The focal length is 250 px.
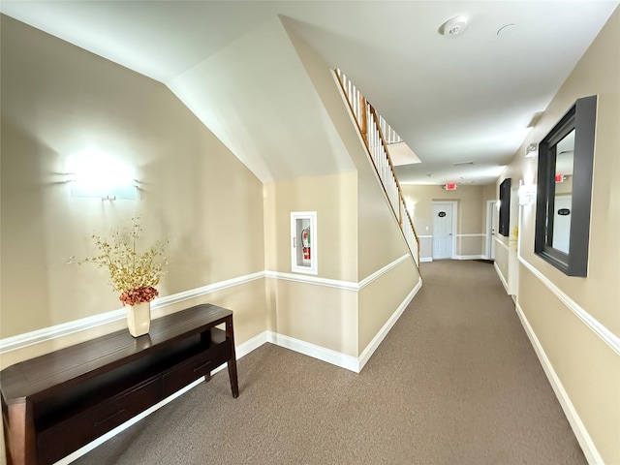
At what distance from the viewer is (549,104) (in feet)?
8.18

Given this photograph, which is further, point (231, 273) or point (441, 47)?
point (231, 273)

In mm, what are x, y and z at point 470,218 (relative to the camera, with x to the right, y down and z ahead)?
(5420, -475, 8609)

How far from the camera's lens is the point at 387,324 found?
3.40 m

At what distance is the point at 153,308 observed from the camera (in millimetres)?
2070

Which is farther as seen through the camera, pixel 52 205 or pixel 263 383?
pixel 263 383

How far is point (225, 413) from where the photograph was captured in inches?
80.4

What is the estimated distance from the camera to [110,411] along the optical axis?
1.51m

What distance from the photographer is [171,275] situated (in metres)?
2.20

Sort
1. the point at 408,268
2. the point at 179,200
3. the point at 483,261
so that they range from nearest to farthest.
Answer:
the point at 179,200 < the point at 408,268 < the point at 483,261

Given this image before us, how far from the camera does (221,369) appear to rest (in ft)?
8.59

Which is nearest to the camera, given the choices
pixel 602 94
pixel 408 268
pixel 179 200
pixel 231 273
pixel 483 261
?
pixel 602 94

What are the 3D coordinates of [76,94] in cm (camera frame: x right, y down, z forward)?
(-153, -90, 167)

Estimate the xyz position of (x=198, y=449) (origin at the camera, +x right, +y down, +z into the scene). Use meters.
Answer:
(-0.76, 1.47, 1.73)

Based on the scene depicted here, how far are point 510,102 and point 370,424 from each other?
3.16m

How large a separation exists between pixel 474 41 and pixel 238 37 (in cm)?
148

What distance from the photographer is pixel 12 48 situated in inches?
56.2

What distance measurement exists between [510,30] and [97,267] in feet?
10.0

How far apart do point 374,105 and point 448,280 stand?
16.3ft

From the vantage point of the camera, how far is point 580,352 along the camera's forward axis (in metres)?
1.77

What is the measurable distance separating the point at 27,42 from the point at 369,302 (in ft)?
10.8

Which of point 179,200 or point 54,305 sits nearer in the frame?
point 54,305

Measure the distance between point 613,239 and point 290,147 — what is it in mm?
2246
